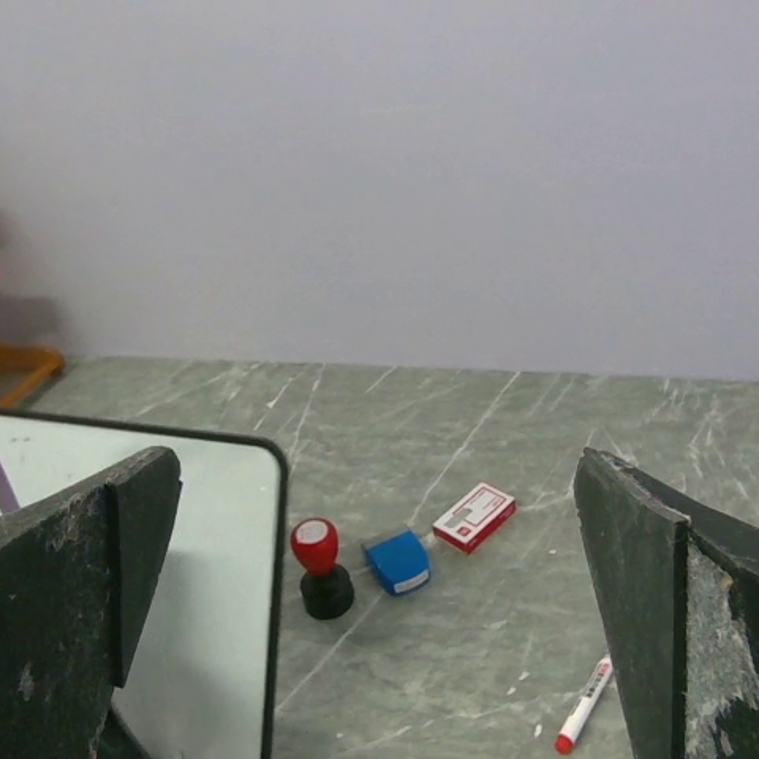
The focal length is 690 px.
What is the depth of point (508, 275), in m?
0.742
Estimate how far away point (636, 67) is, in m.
0.605
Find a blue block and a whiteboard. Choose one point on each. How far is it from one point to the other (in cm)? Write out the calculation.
Blue block: at (397, 560), depth ≈ 54.6 cm
Whiteboard: at (60, 451), depth ≈ 43.6 cm
Offset in the image plane ≈ 23.6 cm
Depth offset = 54.6 − 43.6 = 11.0 cm
Total distance = √(offset in the image plane² + depth offset²) = √(23.6² + 11.0²) = 26.0 cm
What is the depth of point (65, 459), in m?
0.436
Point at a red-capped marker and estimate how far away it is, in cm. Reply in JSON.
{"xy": [585, 704], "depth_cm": 44.0}
